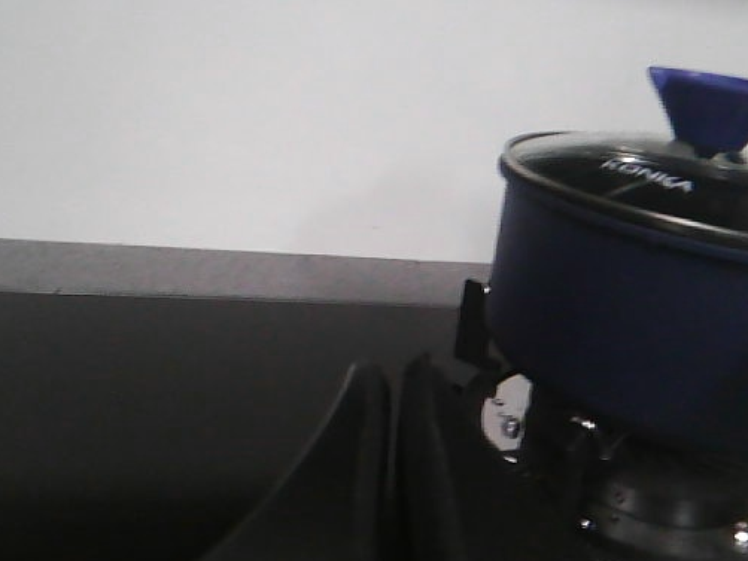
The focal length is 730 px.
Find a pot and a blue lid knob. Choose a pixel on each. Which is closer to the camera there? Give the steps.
Pot: pixel (683, 280), depth ≈ 25.2 cm
Blue lid knob: pixel (715, 110), depth ≈ 28.9 cm
Comparison: 25.2 < 28.9
Closer to the camera: pot
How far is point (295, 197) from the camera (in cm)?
56.5
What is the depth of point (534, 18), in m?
0.553
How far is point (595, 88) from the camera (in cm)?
57.9
